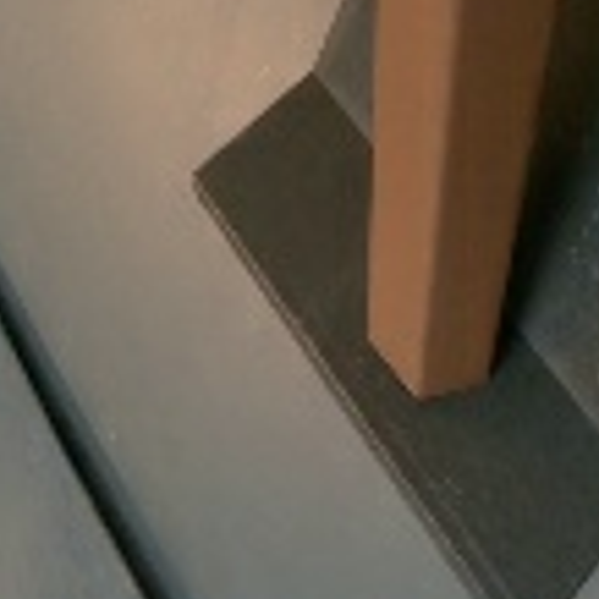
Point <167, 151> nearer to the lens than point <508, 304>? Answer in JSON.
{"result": false}
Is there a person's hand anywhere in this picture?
No, there isn't.
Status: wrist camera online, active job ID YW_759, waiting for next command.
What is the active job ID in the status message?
YW_759
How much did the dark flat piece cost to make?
The photo can't tell me what it cost.
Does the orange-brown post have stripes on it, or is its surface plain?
Plain, with no stripes
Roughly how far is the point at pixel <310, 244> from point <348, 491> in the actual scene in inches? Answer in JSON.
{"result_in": 2.6}
